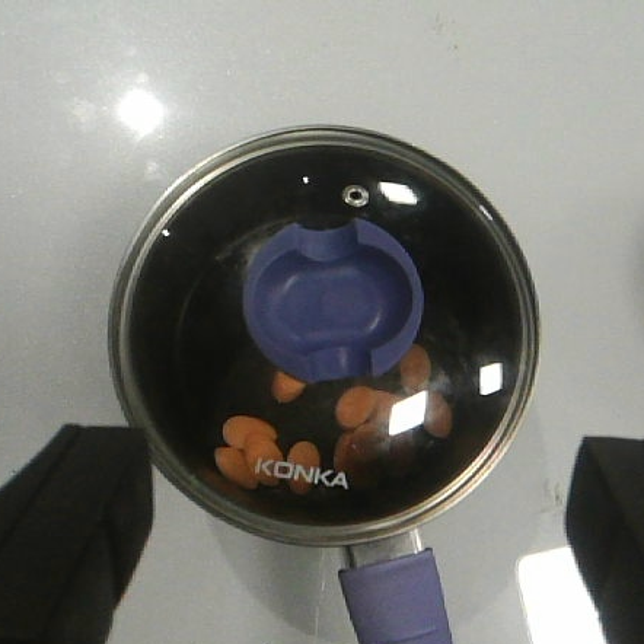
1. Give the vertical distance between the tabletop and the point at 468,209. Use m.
around 0.091 m
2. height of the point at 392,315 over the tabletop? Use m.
around 0.132 m
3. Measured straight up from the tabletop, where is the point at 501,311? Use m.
around 0.085 m
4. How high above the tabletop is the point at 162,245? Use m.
around 0.086 m
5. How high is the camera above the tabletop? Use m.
around 0.372 m
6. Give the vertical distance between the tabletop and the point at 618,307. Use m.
around 0.000 m
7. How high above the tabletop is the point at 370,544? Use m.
around 0.074 m
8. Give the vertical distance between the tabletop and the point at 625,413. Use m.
around 0.000 m
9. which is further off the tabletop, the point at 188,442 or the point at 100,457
the point at 100,457
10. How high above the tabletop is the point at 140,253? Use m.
around 0.087 m
